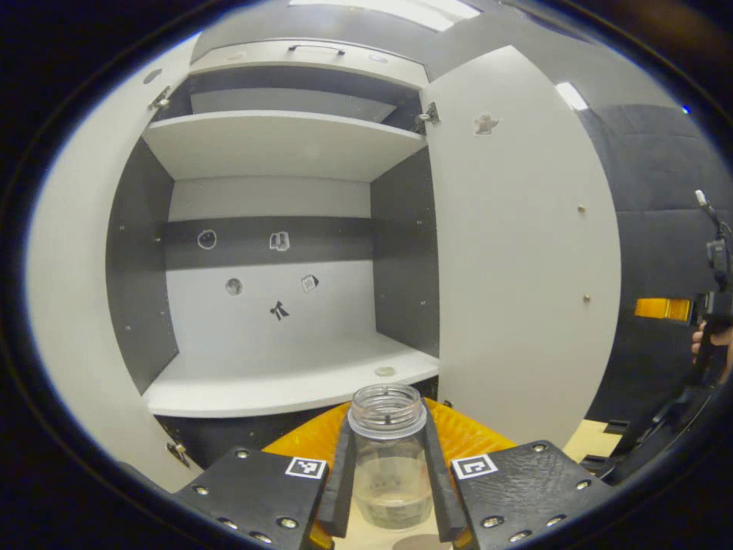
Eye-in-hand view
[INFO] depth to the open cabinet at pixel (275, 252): 54.3 centimetres.
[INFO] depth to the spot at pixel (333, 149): 44.5 centimetres.
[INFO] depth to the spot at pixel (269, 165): 47.9 centimetres.
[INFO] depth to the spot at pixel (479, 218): 31.7 centimetres.
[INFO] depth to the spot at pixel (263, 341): 53.2 centimetres.
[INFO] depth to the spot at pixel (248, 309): 51.6 centimetres.
